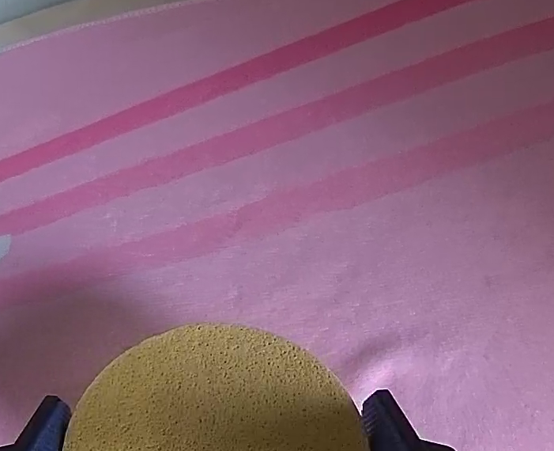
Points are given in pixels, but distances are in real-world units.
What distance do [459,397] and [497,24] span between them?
0.219 meters

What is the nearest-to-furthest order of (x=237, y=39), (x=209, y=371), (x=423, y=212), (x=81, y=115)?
(x=209, y=371)
(x=423, y=212)
(x=81, y=115)
(x=237, y=39)

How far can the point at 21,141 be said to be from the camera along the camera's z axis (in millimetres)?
221

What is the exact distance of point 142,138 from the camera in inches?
8.49

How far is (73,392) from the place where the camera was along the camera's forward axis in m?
0.158

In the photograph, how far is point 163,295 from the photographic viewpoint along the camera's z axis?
176 mm

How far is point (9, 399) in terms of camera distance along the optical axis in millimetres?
156

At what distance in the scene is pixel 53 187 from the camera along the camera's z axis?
205 millimetres

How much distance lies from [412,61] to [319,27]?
0.178ft

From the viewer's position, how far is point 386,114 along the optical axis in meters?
0.217

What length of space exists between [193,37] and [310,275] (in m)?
0.154

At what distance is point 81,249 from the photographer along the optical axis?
0.616 feet

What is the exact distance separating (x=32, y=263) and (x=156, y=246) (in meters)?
0.056

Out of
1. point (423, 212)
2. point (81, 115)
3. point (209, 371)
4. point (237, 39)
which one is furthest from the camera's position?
point (237, 39)

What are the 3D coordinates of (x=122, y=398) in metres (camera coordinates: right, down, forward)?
(-0.037, 0.042, 0.108)

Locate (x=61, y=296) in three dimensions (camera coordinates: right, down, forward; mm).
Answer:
(-85, 27, 178)

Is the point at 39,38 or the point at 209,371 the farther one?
the point at 39,38

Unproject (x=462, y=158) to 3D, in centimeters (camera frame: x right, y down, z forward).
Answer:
(8.3, -3.1, 20.3)

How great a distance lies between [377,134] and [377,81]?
35 millimetres

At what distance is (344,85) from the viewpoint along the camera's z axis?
227 millimetres

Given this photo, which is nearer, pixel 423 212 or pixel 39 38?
pixel 423 212

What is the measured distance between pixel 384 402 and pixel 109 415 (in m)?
0.066

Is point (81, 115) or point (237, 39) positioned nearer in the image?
point (81, 115)
